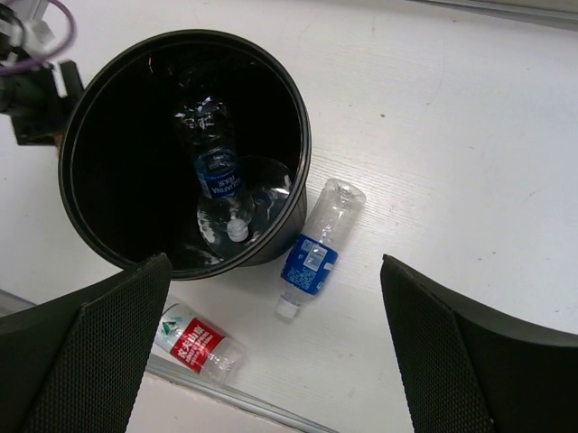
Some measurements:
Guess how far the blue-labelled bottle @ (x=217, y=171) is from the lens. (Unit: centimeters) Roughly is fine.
44

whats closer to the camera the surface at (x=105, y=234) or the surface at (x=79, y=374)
surface at (x=79, y=374)

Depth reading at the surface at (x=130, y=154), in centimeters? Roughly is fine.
41

